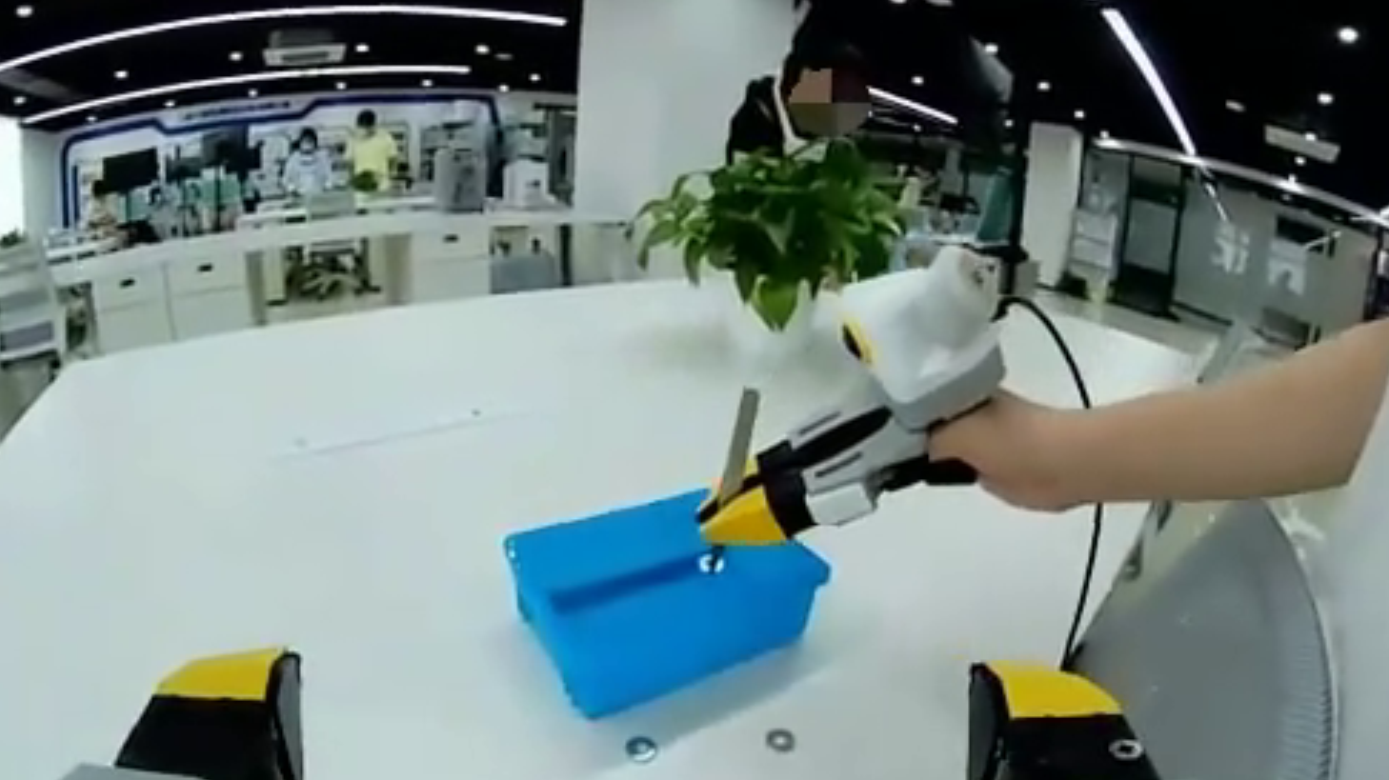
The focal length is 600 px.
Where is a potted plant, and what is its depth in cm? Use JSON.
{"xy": [795, 224], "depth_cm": 75.2}
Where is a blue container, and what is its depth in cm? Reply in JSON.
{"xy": [630, 618], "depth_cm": 35.6}
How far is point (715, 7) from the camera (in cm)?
289.5
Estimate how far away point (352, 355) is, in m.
0.820
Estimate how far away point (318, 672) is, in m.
0.283
